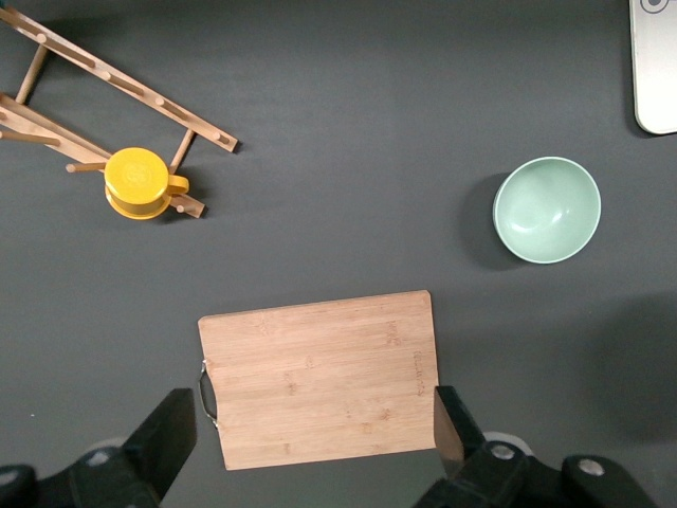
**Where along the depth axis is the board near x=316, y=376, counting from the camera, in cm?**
59.4 centimetres.

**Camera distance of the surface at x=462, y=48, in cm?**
54.0 centimetres.

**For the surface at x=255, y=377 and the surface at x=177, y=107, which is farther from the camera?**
The surface at x=255, y=377.

